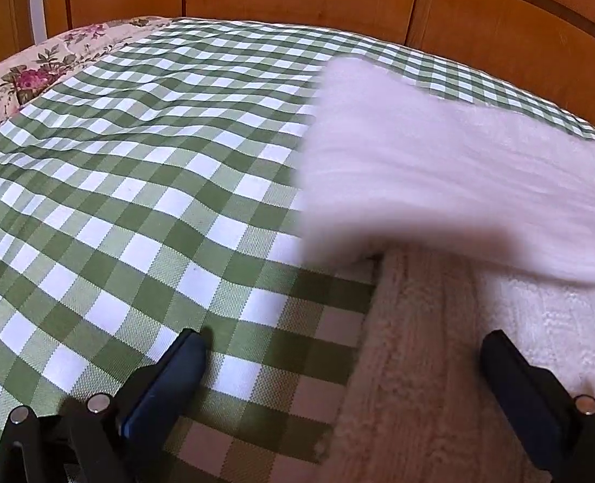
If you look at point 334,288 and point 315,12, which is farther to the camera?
point 315,12

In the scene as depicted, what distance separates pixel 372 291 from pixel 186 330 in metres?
0.069

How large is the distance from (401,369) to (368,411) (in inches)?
0.67

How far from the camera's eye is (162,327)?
0.345ft

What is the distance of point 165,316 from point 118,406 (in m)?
0.043

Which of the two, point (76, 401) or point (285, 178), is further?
point (285, 178)

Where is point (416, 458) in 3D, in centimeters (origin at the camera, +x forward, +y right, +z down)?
(7.4, 3.1, 6.1)

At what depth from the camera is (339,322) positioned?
11.5 centimetres

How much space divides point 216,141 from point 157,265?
0.278ft

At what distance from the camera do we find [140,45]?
311 millimetres

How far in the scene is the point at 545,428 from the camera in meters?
0.055

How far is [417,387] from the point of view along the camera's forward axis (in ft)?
0.291

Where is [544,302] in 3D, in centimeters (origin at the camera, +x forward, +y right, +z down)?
(11.0, 10.2, 2.6)

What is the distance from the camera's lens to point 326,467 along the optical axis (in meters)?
0.075

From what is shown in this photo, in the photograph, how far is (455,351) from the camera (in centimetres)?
9.7

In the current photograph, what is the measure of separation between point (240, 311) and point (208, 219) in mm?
46

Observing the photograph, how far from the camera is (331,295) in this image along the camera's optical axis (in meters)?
0.122

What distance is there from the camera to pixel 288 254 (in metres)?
0.133

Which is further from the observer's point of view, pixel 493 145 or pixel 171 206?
pixel 493 145

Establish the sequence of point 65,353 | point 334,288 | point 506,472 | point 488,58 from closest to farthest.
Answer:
point 506,472
point 65,353
point 334,288
point 488,58

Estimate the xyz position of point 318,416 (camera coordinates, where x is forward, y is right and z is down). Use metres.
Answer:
(0.092, 0.005, 0.053)

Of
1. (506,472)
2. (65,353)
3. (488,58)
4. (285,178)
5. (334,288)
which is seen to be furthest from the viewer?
(488,58)
